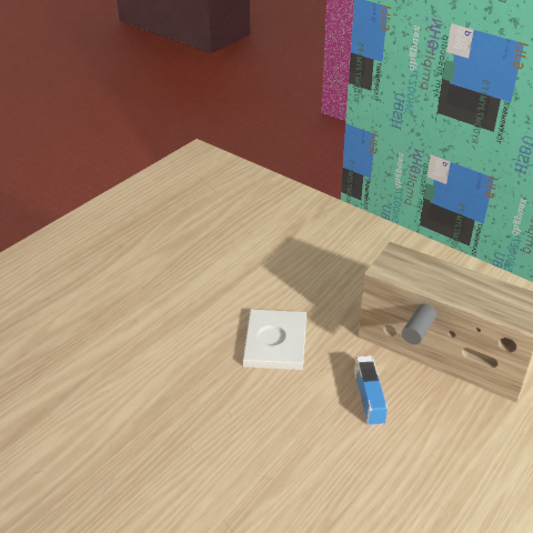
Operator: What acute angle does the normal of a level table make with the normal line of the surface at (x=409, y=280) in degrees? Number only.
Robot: 0
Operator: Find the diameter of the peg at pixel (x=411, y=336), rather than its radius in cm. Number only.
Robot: 1.6
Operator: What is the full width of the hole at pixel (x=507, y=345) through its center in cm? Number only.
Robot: 1.4
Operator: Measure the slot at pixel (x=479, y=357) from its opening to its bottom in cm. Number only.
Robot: 0.6
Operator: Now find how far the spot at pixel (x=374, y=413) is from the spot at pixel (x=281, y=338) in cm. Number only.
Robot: 11.6
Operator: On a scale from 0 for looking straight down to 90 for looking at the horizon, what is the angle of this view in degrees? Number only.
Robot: 50
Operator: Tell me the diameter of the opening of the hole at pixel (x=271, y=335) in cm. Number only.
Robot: 2.5
